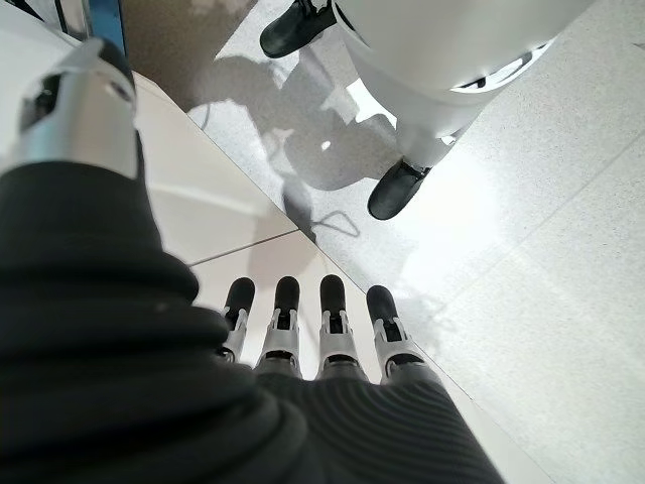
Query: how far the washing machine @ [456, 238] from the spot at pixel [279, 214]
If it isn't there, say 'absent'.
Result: absent
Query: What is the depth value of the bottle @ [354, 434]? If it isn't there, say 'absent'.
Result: absent
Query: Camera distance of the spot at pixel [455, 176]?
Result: Roughly 59.2 centimeters
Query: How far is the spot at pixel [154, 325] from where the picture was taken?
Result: Roughly 5.5 centimeters
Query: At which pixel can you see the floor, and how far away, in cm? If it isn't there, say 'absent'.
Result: [524, 203], 57.2 centimeters
